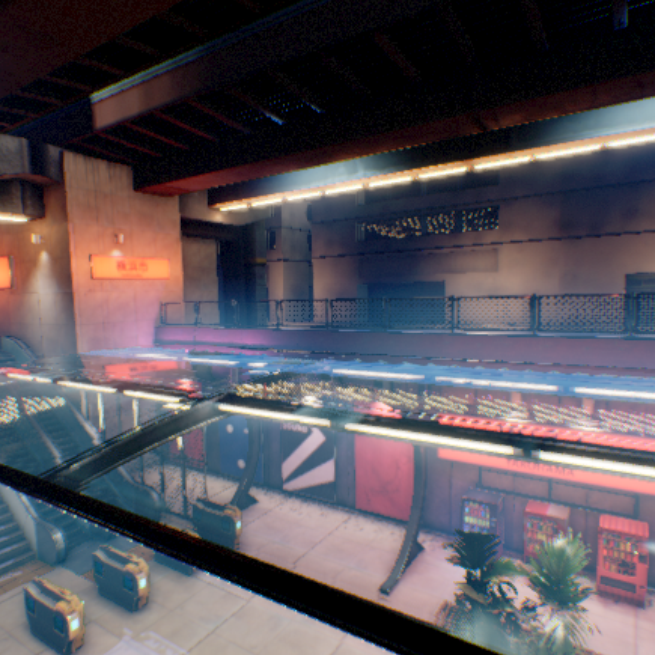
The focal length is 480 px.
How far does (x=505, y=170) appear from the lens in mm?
34968

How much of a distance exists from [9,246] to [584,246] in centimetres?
3399

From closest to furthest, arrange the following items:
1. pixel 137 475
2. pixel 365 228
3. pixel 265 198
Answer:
pixel 137 475 < pixel 265 198 < pixel 365 228

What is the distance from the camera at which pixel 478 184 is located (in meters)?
37.0

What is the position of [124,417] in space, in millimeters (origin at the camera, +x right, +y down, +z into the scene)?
(-10040, 4437, 22806)

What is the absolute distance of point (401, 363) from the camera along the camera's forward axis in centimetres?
1325

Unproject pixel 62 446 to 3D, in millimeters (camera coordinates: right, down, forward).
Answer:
(-11475, 5129, 19781)

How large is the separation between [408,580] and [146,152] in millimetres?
19997

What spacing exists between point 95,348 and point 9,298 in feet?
21.4

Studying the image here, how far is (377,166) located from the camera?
73.9 feet

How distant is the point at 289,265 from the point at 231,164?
25.9 meters

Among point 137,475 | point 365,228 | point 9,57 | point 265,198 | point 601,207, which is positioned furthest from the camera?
point 365,228

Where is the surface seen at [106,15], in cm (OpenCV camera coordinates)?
(-412, -575, 879)

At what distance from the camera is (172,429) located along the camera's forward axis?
6953 millimetres

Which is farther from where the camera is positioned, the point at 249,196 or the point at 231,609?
the point at 249,196

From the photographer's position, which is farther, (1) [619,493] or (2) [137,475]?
(2) [137,475]

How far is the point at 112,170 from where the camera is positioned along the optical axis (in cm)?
2217

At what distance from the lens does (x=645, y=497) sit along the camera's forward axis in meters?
14.1

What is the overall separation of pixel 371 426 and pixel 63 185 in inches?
786

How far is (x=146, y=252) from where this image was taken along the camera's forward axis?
78.4ft

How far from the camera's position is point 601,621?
12835 mm

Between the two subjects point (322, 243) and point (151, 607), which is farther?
point (322, 243)

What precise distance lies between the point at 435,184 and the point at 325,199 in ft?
30.6
